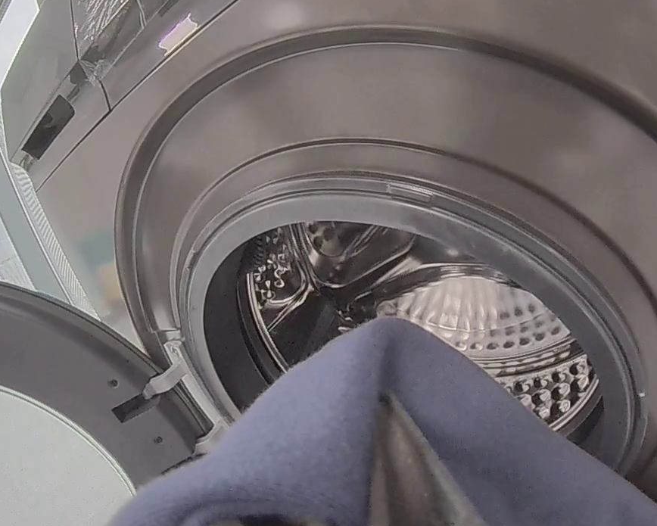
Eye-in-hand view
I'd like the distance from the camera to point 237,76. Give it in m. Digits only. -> 0.179
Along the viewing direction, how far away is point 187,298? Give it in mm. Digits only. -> 292
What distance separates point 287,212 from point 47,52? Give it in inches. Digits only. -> 9.3
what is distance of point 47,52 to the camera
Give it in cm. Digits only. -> 23.3
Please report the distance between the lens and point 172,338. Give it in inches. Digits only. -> 13.8
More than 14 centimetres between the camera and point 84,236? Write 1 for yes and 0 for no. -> 1
